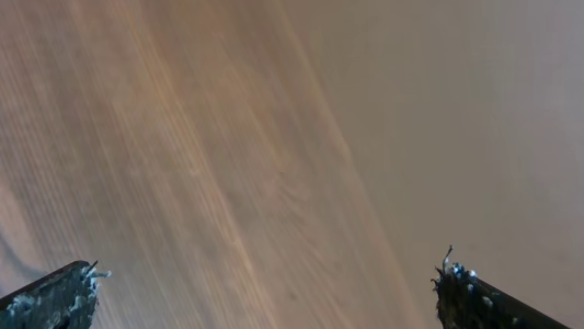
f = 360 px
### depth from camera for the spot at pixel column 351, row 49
Roughly 0.626 metres.

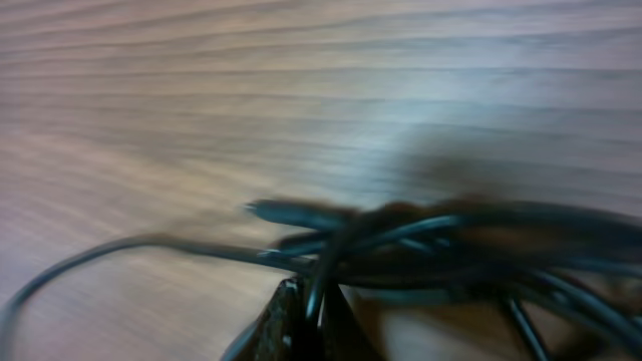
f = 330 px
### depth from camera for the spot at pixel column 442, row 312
Roughly 0.101 metres.

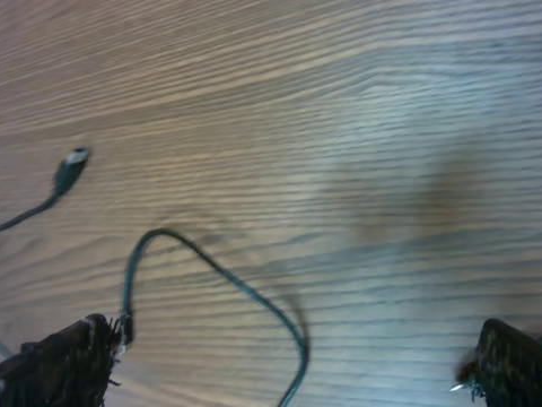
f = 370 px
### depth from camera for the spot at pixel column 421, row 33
Roughly 0.184 metres.

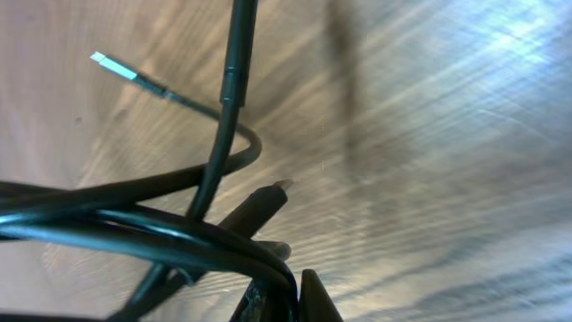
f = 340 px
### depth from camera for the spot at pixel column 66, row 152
Roughly 0.379 metres.

